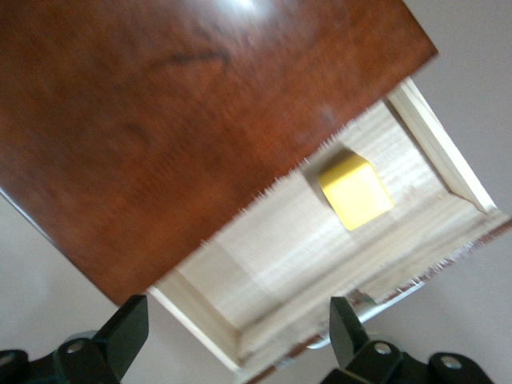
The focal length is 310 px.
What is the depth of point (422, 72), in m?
0.409
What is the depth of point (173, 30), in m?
0.227
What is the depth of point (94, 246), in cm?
27.9
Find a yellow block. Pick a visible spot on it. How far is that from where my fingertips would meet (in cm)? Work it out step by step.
Where the fingertips would meet: pixel (239, 312), depth ≈ 16.4 cm
Yellow block: pixel (353, 187), depth ≈ 28.5 cm
Forward = object depth - fingertip depth = 28.5 - 16.4 = 12.1 cm
Right of the fingertips ≈ 9.7 cm
Down from the fingertips ≈ -6.9 cm
Distance = √(forward² + right² + down²) = √(12.1² + 9.7² + (-6.9)²) = 17.0 cm
